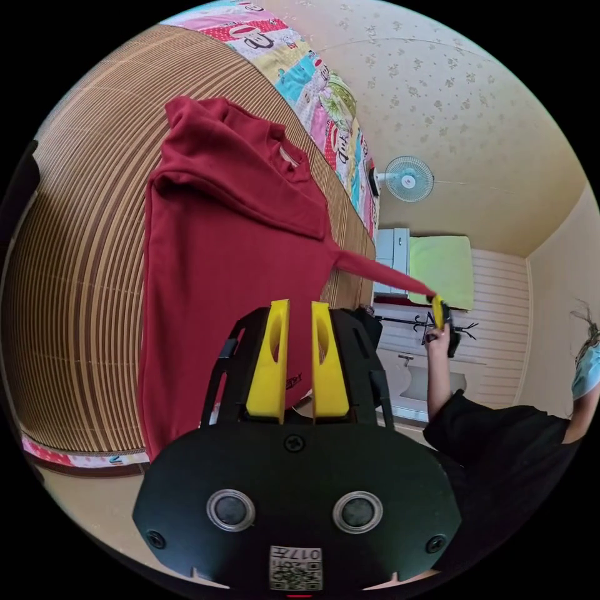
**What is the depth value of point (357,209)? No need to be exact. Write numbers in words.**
eighty-four centimetres

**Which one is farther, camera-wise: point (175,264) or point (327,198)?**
point (327,198)

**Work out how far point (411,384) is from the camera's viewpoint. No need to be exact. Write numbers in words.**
two hundred two centimetres

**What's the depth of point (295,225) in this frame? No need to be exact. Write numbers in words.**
forty centimetres

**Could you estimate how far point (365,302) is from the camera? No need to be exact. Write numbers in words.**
one hundred nine centimetres

